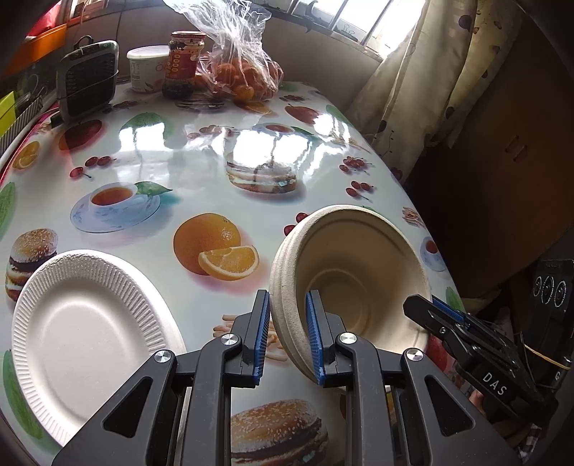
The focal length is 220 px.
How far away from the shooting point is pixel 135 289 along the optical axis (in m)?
0.124

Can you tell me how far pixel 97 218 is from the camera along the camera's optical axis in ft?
0.526

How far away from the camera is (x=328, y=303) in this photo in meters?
0.171

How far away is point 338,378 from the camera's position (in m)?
0.065

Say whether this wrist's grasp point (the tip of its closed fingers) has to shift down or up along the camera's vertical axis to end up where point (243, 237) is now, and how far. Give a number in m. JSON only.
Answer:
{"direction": "up", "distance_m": 0.038}

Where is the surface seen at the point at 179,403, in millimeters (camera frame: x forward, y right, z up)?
(56, -38, -58)

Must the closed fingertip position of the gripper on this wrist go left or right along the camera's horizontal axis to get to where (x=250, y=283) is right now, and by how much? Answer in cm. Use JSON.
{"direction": "left", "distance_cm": 3.1}

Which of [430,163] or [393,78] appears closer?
[393,78]

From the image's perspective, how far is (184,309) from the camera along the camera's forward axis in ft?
0.520

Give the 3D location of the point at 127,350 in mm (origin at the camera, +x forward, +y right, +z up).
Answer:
(119, -120, -83)

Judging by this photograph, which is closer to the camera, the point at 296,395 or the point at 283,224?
the point at 296,395

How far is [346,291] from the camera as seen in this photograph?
0.584 feet

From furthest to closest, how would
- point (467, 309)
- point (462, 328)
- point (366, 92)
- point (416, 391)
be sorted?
point (467, 309) → point (366, 92) → point (462, 328) → point (416, 391)

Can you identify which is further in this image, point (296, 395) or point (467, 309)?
point (467, 309)

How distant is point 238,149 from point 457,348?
1.056ft

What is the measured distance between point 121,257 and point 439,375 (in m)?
0.227

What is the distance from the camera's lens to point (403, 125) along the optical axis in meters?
0.490

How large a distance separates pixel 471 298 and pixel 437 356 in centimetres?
80.3

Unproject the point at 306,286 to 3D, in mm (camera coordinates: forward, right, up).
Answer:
(162, 16, -34)

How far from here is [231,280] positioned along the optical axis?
0.611 feet

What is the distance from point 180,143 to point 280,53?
0.499 m

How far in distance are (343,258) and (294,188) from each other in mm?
137

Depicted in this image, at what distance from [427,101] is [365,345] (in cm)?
64.8

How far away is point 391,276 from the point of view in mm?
171

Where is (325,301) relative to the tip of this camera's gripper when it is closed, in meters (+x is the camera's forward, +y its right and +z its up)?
(0.040, 0.032, -0.014)

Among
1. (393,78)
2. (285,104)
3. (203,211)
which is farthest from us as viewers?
(393,78)

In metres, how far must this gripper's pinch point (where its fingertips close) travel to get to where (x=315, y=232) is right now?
0.047
